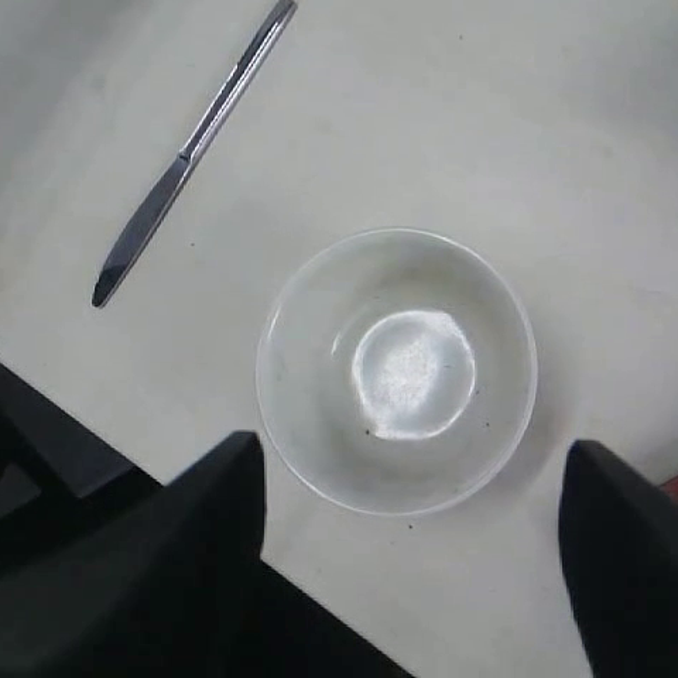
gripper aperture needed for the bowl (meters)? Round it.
0.12 m.
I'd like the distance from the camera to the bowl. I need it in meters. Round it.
0.35 m.
